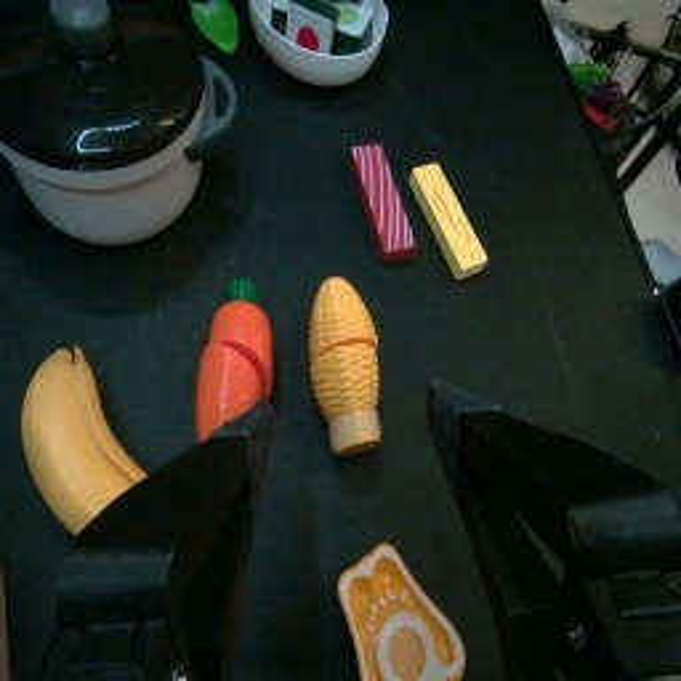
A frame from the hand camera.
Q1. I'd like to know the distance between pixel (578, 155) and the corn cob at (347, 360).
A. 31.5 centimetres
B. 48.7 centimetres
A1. A. 31.5 centimetres

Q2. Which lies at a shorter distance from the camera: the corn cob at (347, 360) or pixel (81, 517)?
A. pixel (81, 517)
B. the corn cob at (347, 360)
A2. A. pixel (81, 517)

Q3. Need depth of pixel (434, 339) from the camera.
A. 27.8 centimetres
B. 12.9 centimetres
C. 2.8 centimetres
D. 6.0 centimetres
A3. A. 27.8 centimetres

